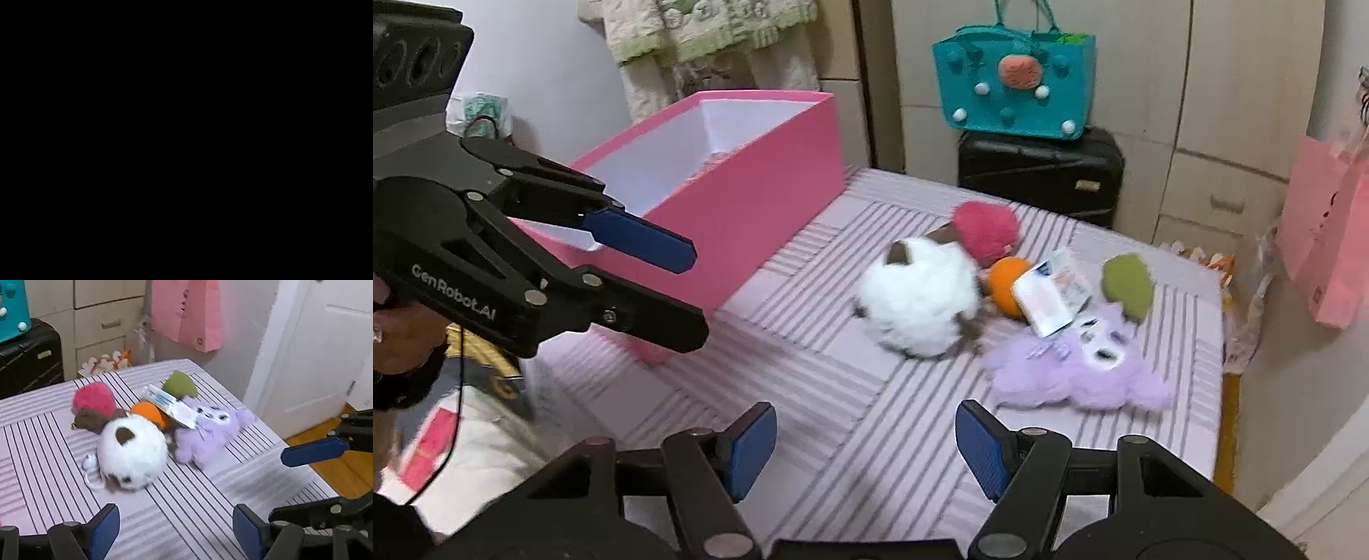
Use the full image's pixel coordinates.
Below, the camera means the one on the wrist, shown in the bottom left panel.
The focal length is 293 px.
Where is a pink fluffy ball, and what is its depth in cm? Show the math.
Pixel: (93, 400)
Edges: (74, 396), (115, 400)
Size in pixels = sqrt((115 - 74)**2 + (400 - 396)**2) = 41 px
Real size ~ 5.3 cm
Distance from the camera = focal length * real size / size in pixels = 293 * 5.3 / 41 = 37.9 cm
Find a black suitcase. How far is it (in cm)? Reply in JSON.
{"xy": [14, 364], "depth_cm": 75.3}
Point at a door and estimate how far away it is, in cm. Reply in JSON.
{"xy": [327, 318], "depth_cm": 89.0}
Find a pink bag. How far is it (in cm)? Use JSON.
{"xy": [188, 306], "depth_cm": 90.6}
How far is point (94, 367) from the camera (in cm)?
119.1
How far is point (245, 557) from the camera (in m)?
0.264
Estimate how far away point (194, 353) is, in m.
1.063
